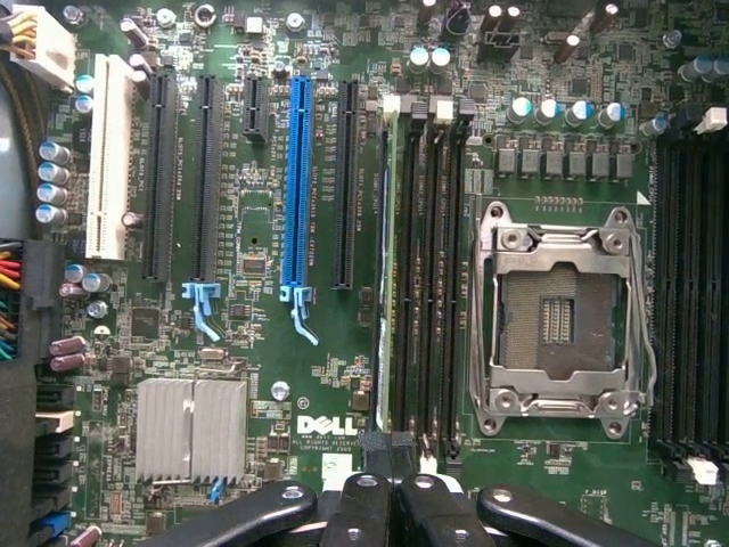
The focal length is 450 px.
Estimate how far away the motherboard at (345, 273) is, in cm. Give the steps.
True size: about 29.4 cm
Edges: (63, 273), (721, 273)
Apparent size = 721 - 63 = 658 px
Distance from the camera = focal length * true size / apparent size = 450 * 29.4 / 658 = 20.1 cm
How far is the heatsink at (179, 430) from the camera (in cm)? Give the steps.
True size: about 4.6 cm
Edges: (136, 429), (245, 432)
Apparent size = sqrt((245 - 136)^2 + (432 - 429)^2) = 109 px
Distance from the camera = focal length * true size / apparent size = 450 * 4.6 / 109 = 19.0 cm
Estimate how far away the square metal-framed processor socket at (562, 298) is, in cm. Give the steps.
True size: about 8.5 cm
Edges: (561, 416), (564, 226)
Apparent size = sqrt((564 - 561)^2 + (416 - 226)^2) = 190 px
Distance from the camera = focal length * true size / apparent size = 450 * 8.5 / 190 = 20.1 cm
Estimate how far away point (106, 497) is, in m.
0.200
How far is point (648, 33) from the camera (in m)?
0.205
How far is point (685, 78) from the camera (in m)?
0.205
